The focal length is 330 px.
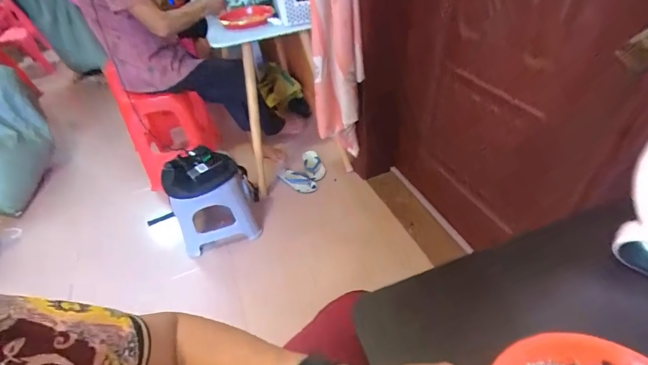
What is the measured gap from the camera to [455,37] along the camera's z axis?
1197 mm

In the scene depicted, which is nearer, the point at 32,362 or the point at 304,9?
the point at 32,362

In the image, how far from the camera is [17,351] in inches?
7.22

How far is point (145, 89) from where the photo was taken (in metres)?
1.318

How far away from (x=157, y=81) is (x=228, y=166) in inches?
17.91

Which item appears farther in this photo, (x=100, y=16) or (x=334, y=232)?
(x=334, y=232)

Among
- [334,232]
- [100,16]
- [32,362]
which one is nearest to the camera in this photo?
[32,362]

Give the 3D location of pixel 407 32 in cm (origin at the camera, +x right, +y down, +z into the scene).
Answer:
(32.2, -58.0, 127.9)

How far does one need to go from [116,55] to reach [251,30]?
522mm

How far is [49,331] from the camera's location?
0.198 metres

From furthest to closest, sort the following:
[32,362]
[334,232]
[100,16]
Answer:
1. [334,232]
2. [100,16]
3. [32,362]

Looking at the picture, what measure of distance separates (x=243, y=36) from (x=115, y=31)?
1.398 ft

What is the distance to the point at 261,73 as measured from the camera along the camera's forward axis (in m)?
1.995

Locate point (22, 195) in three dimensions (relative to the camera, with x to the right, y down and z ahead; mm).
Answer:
(-1440, 62, 1582)

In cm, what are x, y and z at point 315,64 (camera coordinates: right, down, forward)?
(-3.2, -43.1, 121.1)

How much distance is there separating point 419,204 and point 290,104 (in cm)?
124.2

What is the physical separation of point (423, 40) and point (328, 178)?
73.0 cm

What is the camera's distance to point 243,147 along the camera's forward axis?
1800mm

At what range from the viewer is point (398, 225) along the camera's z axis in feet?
4.529

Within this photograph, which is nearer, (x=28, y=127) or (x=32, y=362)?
(x=32, y=362)

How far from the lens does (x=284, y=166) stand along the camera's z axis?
182.9 cm

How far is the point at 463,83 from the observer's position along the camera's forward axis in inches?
51.35

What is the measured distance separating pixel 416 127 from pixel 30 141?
72.24 inches
